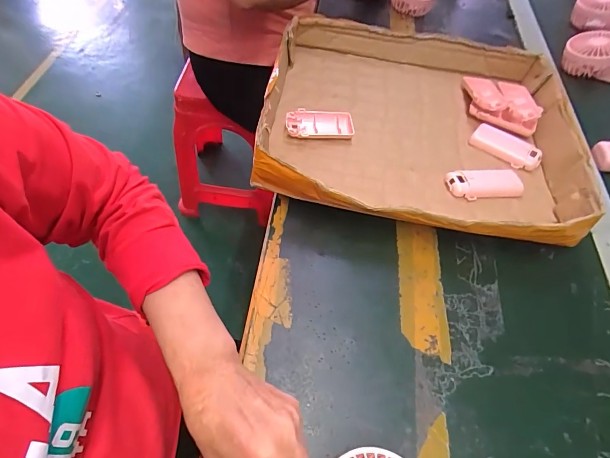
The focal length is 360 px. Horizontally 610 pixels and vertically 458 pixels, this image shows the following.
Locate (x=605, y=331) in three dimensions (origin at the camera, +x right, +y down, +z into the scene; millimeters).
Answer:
(319, 111, 407)

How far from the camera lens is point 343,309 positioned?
390mm

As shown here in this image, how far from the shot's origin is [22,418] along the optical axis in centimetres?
17.8

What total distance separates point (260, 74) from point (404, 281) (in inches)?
22.21

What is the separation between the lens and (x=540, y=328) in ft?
1.321

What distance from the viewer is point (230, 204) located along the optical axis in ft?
3.848

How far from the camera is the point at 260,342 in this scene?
360 millimetres

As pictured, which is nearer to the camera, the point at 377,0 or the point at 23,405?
the point at 23,405

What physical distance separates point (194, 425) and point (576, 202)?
0.474 meters

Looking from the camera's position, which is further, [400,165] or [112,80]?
[112,80]

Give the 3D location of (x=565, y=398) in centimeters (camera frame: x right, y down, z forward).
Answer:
(25.1, 16.6, 36.4)

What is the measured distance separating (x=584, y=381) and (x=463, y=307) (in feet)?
0.418

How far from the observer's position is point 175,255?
0.303m

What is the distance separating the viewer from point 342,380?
1.148ft

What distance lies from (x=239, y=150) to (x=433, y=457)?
1289mm

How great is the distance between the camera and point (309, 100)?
0.581 metres

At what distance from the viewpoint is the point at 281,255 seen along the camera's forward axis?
42.1cm

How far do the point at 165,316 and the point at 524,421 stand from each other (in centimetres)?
34.3

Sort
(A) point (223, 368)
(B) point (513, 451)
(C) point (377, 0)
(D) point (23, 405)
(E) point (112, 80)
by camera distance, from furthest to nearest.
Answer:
(E) point (112, 80)
(C) point (377, 0)
(B) point (513, 451)
(A) point (223, 368)
(D) point (23, 405)

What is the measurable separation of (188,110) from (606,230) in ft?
2.895

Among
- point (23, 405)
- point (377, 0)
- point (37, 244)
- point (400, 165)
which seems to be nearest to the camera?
point (23, 405)

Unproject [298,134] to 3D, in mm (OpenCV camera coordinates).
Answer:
(-11, -132, 519)

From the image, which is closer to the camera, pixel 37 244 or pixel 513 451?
pixel 37 244
